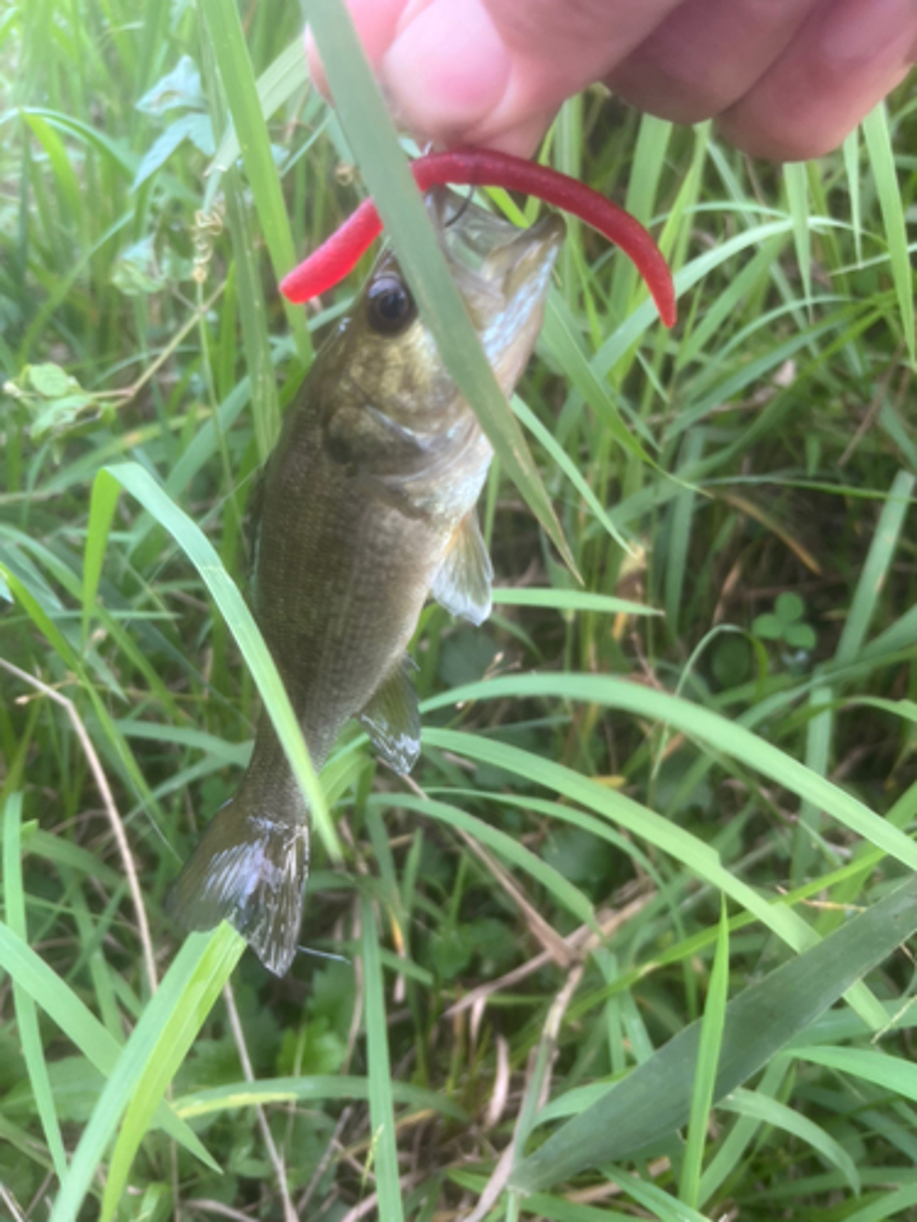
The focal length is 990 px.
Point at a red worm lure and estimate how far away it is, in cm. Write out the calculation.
Location: (507, 179)
Edge pixels: (282, 282), (634, 218)
Size in pixels = √((634 − 282)² + (282 − 218)²) = 358 px
True size ≈ 5.1 cm
Distance from the camera = focal length × true size / size in pixels = 990 × 5.1 / 358 = 14.1 cm
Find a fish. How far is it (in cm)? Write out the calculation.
Location: (368, 548)
Edge pixels: (235, 922), (485, 211)
Size in pixels = √((485 − 235)² + (922 − 211)²) = 754 px
True size ≈ 12.7 cm
Distance from the camera = focal length × true size / size in pixels = 990 × 12.7 / 754 = 16.7 cm
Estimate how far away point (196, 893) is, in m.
0.182
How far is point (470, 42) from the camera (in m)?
0.151
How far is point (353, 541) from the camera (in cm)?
16.7
